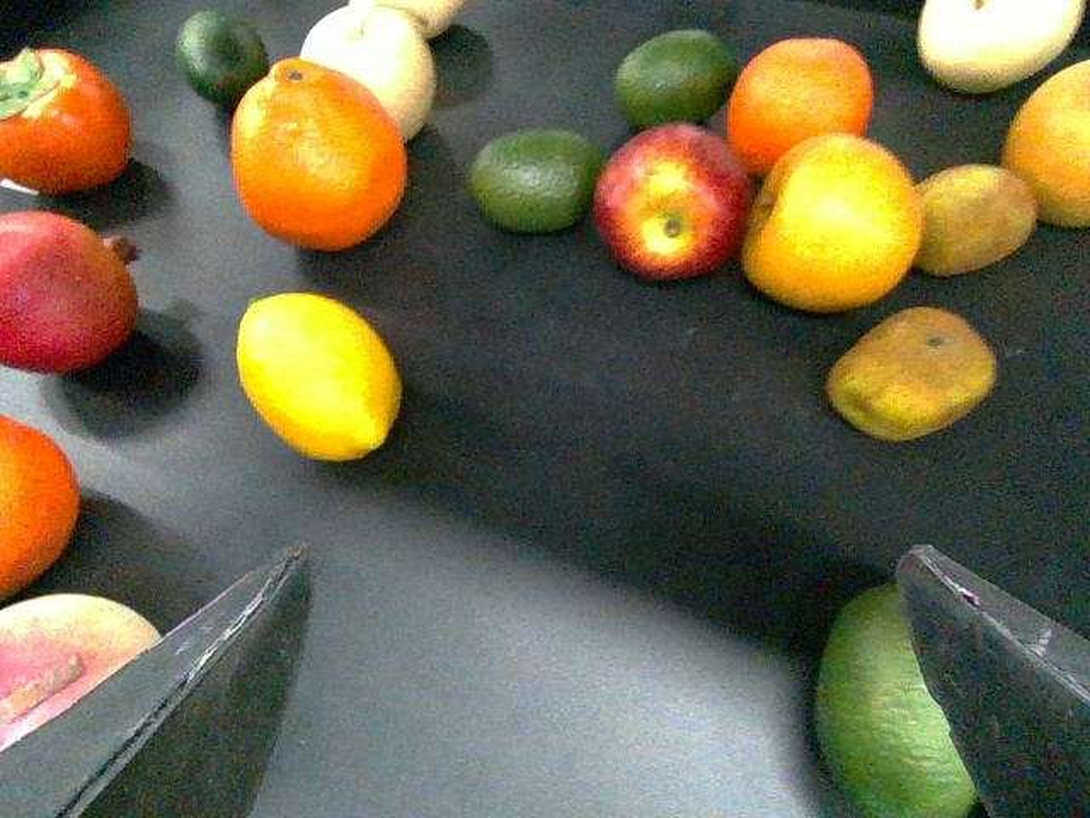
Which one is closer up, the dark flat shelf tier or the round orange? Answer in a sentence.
The closer one is the dark flat shelf tier.

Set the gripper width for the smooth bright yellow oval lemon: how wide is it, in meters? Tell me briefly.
About 0.09 metres across.

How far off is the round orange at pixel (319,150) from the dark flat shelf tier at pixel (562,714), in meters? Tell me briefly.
About 0.29 metres, straight-line.

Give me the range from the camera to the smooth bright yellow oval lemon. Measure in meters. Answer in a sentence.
The depth is 0.29 metres.

